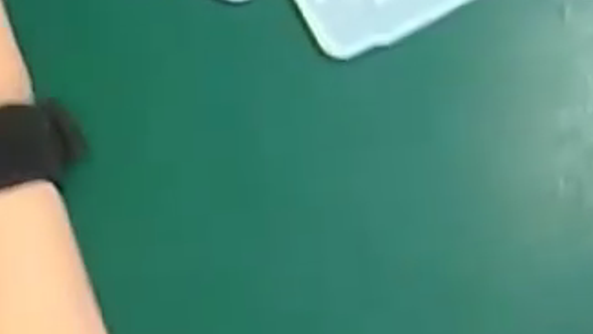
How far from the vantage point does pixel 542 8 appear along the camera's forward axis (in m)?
0.330

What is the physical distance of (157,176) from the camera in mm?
330

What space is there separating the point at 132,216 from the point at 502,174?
11.2 centimetres

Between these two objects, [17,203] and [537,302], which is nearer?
[17,203]

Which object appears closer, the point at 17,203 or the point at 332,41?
the point at 17,203

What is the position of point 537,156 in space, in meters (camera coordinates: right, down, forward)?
(0.071, -0.003, 0.320)

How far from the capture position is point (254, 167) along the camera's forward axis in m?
0.329

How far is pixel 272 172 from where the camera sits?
0.329m

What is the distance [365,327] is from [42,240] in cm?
10.8

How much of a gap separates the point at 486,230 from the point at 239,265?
7.4 centimetres

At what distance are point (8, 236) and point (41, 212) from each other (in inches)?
0.45

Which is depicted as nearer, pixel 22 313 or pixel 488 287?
pixel 22 313

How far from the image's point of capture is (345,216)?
32.8 centimetres

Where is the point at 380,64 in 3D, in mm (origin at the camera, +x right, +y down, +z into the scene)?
(25, -31, 326)

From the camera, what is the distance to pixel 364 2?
1.074ft

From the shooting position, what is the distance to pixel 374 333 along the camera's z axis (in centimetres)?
32.7

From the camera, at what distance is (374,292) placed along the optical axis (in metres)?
0.327

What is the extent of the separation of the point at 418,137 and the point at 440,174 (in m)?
0.013

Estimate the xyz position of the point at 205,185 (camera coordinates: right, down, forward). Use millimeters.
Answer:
(-28, 6, 330)

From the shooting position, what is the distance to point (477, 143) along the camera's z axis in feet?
1.059
